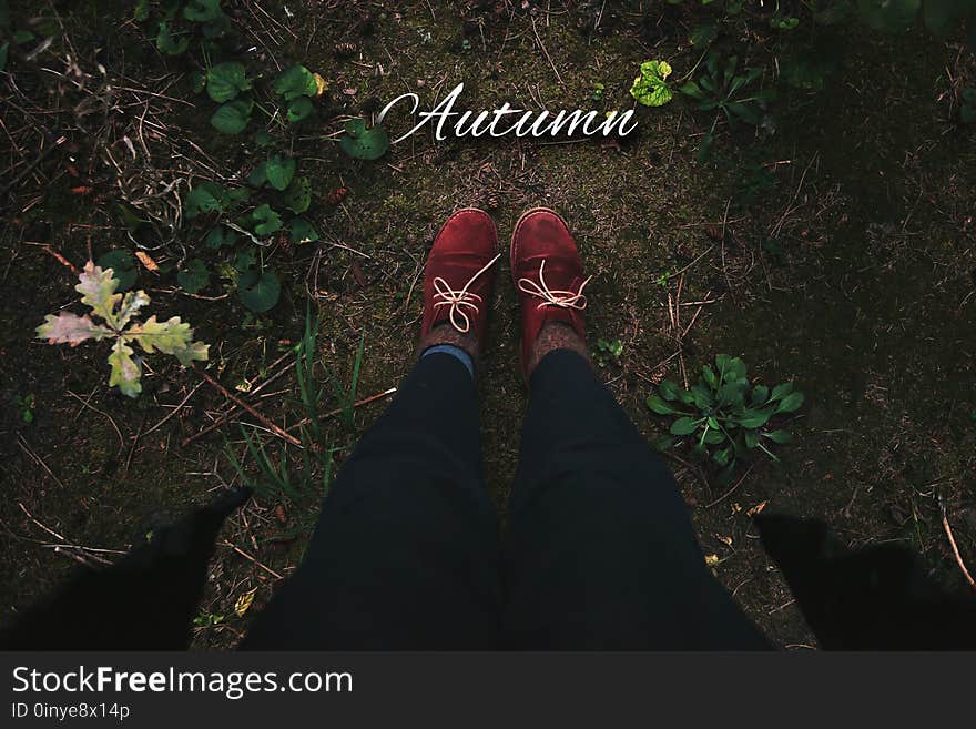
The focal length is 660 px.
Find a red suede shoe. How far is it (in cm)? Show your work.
Pixel: (547, 275)
Opposite edges: (525, 371), (541, 208)
Apparent size = √((541 − 525)² + (371 − 208)²) = 164 px
Actual size ≈ 23.1 cm
Distance = focal length × actual size ÷ apparent size = 660 × 23.1 ÷ 164 = 93.0 cm
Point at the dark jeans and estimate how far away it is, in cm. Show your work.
Pixel: (528, 577)
Opposite edges: (315, 537), (692, 533)
Apparent size = √((692 − 315)² + (537 − 533)²) = 377 px
Actual size ≈ 36.8 cm
Distance = focal length × actual size ÷ apparent size = 660 × 36.8 ÷ 377 = 64.4 cm
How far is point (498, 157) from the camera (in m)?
0.969
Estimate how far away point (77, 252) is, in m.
0.948
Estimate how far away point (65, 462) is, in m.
0.943
